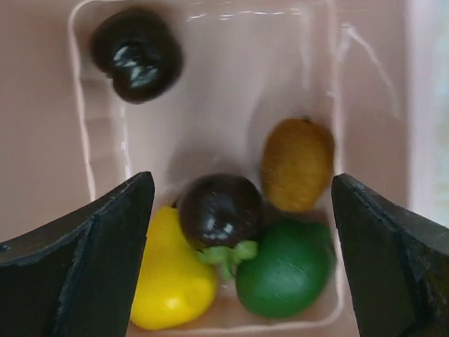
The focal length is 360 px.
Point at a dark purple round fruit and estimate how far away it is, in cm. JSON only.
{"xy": [134, 47], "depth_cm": 24.1}
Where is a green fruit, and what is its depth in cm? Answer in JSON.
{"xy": [280, 282], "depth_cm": 25.6}
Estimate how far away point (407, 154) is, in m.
0.161
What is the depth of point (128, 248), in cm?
11.8
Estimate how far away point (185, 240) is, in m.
0.274
